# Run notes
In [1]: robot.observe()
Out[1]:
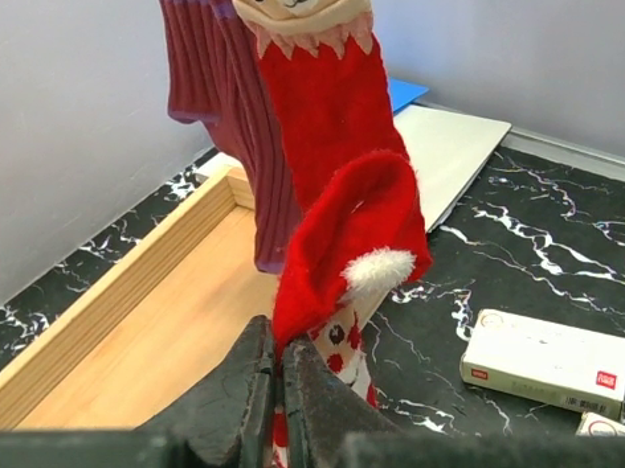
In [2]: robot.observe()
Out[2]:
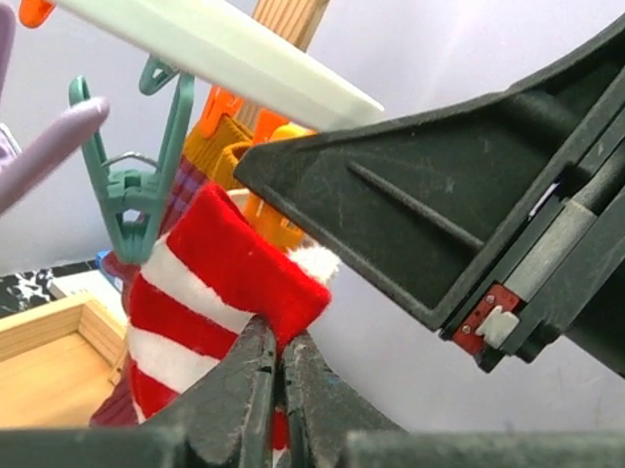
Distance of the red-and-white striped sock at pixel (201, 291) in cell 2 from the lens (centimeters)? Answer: approximately 15.3 centimeters
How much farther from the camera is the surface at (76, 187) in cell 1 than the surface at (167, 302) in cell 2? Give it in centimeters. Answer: 49.9 centimeters
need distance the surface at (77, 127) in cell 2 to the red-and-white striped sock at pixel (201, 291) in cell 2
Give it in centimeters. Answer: approximately 5.2 centimeters
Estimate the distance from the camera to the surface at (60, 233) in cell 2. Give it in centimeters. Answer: approximately 73.2 centimeters
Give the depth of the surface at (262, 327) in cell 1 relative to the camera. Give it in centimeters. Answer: approximately 13.4 centimeters
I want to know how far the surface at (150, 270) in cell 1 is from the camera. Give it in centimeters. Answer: approximately 58.6 centimeters
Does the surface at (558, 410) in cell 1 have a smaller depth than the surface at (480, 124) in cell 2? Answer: no
